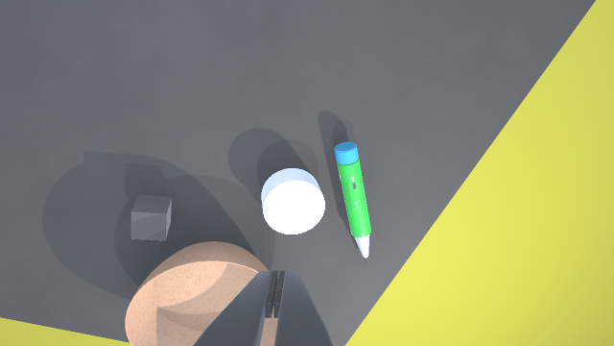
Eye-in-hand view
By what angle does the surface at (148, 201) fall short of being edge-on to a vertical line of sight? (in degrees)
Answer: About 0°
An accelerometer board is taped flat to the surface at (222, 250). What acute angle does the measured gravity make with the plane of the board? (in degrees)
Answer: About 18°
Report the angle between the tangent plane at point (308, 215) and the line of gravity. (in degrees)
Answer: About 90°
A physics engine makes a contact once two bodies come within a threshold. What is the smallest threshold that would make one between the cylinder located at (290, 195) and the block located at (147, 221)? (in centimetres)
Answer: About 7 cm
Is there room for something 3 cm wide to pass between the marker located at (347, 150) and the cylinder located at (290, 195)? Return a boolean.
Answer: False
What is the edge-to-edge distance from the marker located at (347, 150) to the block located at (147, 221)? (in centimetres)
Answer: About 14 cm
